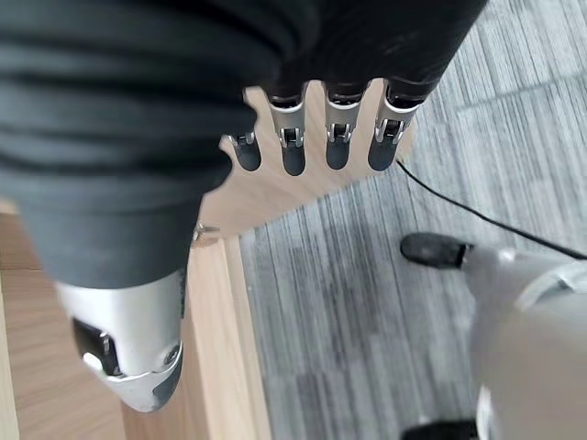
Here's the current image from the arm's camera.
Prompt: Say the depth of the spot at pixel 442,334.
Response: About 0.570 m

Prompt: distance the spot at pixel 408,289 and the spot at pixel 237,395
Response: About 0.429 m

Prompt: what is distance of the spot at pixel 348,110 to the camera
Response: About 0.153 m

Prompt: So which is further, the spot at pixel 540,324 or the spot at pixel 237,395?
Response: The spot at pixel 237,395

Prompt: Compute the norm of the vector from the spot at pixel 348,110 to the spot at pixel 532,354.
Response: About 0.220 m

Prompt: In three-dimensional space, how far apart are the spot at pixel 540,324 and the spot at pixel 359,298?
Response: About 0.412 m

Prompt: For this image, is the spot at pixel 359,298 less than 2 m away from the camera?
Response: Yes

